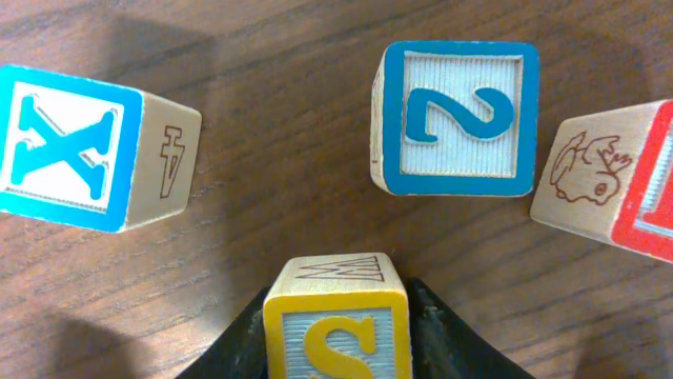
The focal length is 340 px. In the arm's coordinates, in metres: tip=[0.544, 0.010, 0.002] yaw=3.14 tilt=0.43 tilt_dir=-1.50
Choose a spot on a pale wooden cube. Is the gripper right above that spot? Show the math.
Pale wooden cube: at (604, 196)
Spot straight below the gripper: (332, 313)
Error right in the picture: about 0.058 m
Error up in the picture: about 0.034 m
Picture right, in the arm's axes = (cos(yaw), sin(yaw)) = (cos(3.14), sin(3.14)) = (-1.000, 0.002)
Picture up, in the arm's axes = (-sin(yaw), cos(yaw)) = (-0.002, -1.000)
Move = error right * picture right + error up * picture up = 0.058 * (-1.000, 0.002) + 0.034 * (-0.002, -1.000) = (-0.058, -0.034) m
New position = tip + move = (0.544, 0.010) + (-0.058, -0.034) = (0.486, -0.024) m
Length of the move = sqrt((-0.058)^2 + (-0.034)^2) = 0.067 m
Lined up (within 0.02 m)? 0.067 >= 0.02, so no
